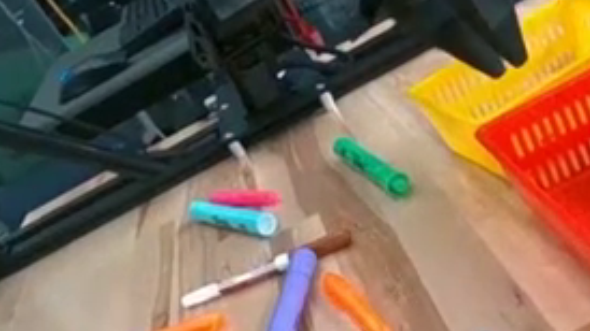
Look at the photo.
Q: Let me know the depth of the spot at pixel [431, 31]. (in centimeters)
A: 45.9 cm or so.
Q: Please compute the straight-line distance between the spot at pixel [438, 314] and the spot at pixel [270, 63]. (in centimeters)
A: I get 43.1 cm.
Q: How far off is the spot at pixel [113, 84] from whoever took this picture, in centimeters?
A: Looks like 109.2 cm.
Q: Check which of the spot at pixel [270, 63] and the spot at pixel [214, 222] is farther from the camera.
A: The spot at pixel [270, 63] is farther.
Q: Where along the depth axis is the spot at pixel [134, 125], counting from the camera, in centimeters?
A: Its depth is about 110.8 cm.
